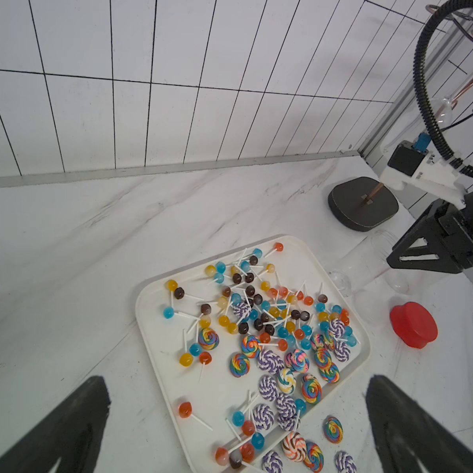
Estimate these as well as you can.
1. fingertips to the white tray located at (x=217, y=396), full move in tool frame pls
Left: 17 mm / down: 204 mm / forward: 134 mm.
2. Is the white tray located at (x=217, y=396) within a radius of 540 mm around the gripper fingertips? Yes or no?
Yes.
